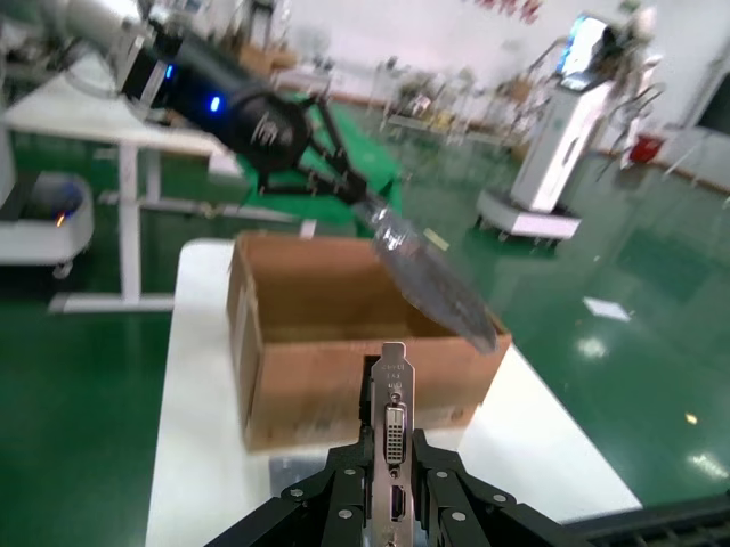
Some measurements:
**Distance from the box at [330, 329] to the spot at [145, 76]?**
About 0.47 metres apart.

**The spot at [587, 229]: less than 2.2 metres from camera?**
No

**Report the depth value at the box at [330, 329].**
I'd estimate 0.74 metres.

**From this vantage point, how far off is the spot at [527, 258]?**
Close to 3.19 metres.

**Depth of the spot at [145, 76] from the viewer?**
Roughly 0.36 metres from the viewpoint.

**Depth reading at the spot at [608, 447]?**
Looks like 1.72 metres.

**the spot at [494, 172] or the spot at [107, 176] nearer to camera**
Should be the spot at [107, 176].

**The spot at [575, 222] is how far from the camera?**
Around 3.35 metres.

